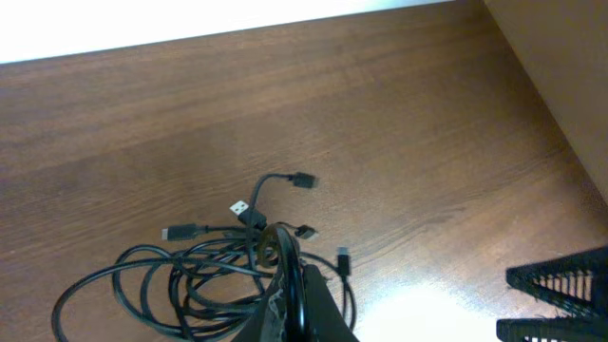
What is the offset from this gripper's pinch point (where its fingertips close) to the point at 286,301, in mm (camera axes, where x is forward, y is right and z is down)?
(-26, -3, -4)

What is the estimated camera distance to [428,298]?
0.466 m

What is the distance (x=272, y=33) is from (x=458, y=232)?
463 mm

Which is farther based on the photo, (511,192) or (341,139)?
(511,192)

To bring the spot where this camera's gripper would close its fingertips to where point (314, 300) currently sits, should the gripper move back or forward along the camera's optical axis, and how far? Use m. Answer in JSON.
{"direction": "back", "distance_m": 0.025}

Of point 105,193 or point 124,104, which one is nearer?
point 105,193

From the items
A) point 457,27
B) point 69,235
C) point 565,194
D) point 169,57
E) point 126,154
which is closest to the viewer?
point 69,235

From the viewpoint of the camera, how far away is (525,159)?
0.628 metres

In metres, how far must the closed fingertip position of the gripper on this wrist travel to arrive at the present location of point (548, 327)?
0.195

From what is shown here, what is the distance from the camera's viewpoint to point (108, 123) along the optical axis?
400mm

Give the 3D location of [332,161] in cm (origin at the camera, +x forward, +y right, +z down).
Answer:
(48.6, 4.4, -1.5)

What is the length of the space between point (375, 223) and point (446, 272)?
14.4 cm

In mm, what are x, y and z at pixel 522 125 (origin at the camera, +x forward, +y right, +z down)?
(656, 467, -98)

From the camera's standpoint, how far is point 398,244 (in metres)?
0.478

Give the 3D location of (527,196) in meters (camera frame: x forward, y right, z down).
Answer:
(0.598, 0.436, 0.048)

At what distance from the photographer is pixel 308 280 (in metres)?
0.080

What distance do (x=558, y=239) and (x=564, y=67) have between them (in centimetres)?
36.6

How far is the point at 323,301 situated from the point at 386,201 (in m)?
0.443

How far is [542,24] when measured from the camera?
666 mm

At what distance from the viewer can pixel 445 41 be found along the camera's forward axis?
0.662 meters

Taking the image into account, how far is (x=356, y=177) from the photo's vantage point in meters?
0.491

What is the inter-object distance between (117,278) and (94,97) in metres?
0.238

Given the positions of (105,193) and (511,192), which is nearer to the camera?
(105,193)

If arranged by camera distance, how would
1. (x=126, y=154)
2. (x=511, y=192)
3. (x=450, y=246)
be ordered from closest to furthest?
1. (x=126, y=154)
2. (x=450, y=246)
3. (x=511, y=192)

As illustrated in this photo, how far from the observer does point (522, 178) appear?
608 millimetres

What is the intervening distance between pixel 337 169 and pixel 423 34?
38.4 centimetres

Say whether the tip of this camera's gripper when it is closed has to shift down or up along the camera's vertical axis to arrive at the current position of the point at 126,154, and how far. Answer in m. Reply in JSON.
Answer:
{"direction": "up", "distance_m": 0.056}
